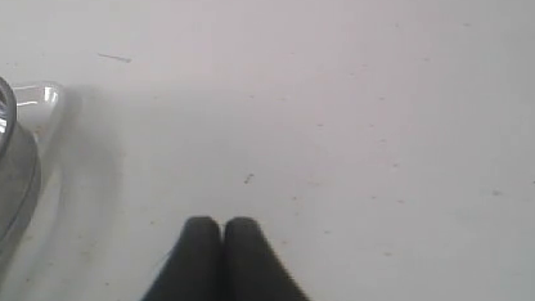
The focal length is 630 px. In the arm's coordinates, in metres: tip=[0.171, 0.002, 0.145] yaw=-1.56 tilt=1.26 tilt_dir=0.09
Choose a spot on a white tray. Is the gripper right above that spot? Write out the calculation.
White tray: pixel (46, 98)
Spot straight below the gripper: below the image
Offset right in the image ≈ -0.153 m
Offset up in the image ≈ 0.283 m
Image right, in the arm's axes = (cos(yaw), sin(yaw)) = (cos(-1.56), sin(-1.56)) = (0.011, -1.000)
Image up, in the arm's axes = (-sin(yaw), cos(yaw)) = (1.000, 0.011)
Move = offset right × image right + offset up × image up = -0.153 × (0.011, -1.000) + 0.283 × (1.000, 0.011) = (0.281, 0.156) m
New position = tip + move = (0.171, 0.002) + (0.281, 0.156) = (0.452, 0.158) m
Length of the move = √(0.281² + 0.156²) = 0.321 m
Lined up (within 0.02 m)? 0.321 ≥ 0.02, so no
